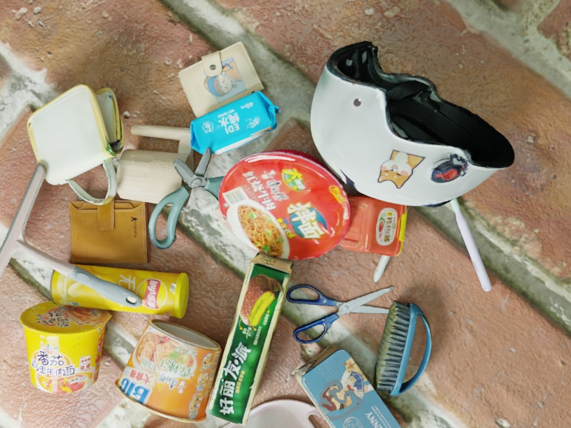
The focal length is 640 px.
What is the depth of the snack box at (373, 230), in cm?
93.6
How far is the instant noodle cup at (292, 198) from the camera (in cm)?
94.1
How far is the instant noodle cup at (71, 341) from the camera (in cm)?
102.2
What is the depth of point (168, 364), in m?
0.930
